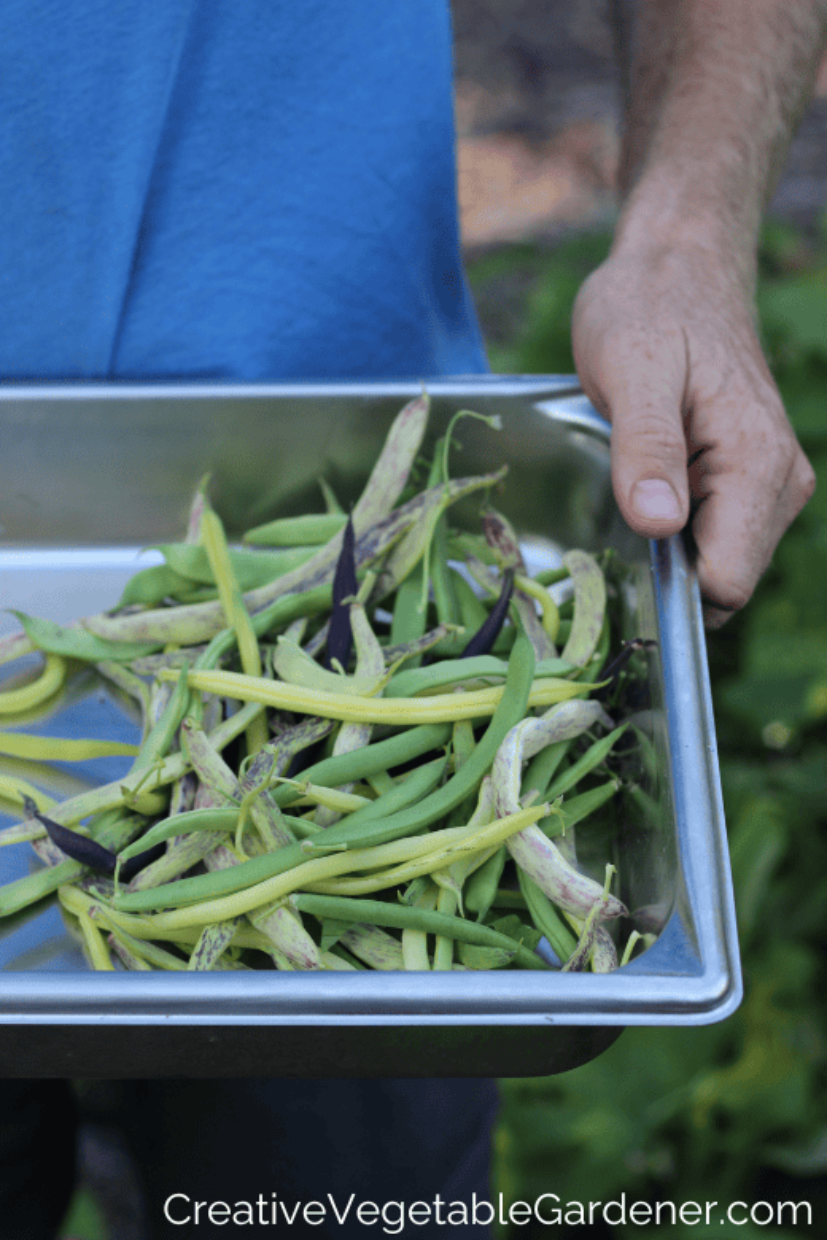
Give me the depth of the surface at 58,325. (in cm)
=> 69.8
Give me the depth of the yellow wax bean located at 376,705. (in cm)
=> 57.2
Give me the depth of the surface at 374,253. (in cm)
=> 72.9
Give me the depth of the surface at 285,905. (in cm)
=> 53.1
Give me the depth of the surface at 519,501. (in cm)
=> 71.5
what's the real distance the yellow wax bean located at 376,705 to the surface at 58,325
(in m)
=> 0.257
